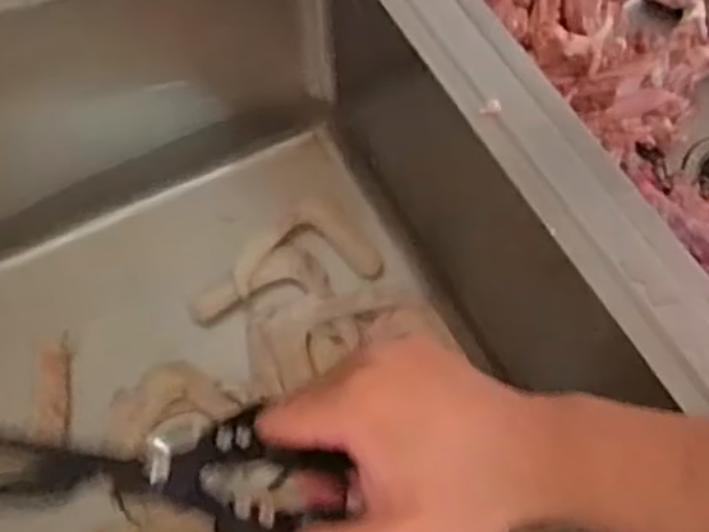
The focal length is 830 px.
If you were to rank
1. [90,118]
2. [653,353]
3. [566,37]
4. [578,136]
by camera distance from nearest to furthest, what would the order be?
[653,353]
[578,136]
[566,37]
[90,118]

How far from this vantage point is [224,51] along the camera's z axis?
0.716 meters

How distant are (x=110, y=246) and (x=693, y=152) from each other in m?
0.563

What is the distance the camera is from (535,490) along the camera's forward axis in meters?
0.330

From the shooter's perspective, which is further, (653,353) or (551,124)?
(551,124)

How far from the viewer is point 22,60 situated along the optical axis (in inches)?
27.07

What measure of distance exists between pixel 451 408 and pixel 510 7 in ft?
1.505

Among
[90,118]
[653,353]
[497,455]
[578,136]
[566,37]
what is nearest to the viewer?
[497,455]

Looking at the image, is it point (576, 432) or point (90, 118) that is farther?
point (90, 118)

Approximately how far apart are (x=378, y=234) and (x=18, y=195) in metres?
0.304

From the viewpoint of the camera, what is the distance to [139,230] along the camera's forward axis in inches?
29.58

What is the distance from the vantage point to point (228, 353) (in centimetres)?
76.5

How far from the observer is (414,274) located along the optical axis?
0.711 m

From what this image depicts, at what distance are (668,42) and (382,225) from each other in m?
0.345

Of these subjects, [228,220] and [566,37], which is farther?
[228,220]

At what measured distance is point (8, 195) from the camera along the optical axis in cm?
72.4

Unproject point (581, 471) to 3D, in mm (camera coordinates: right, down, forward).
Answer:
(94, 84, 334)

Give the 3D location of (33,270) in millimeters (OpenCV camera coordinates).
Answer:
(-266, 3, 724)

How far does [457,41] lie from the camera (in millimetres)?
523

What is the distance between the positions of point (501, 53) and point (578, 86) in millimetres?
198

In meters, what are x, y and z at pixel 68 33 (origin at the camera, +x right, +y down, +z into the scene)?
(-0.227, -0.186, 0.685)

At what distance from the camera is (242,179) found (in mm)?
761

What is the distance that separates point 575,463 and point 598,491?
0.046 ft
